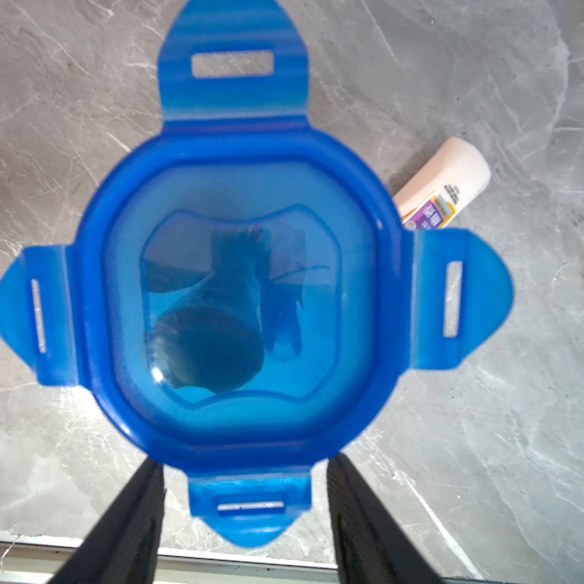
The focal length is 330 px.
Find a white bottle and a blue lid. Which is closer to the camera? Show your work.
White bottle: at (452, 179), depth ≈ 19.6 cm
Blue lid: at (238, 302), depth ≈ 7.9 cm
Compare the depths: 7.9 < 19.6
Closer to the camera: blue lid
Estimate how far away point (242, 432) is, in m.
0.08
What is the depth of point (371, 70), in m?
0.21
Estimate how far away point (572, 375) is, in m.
0.25
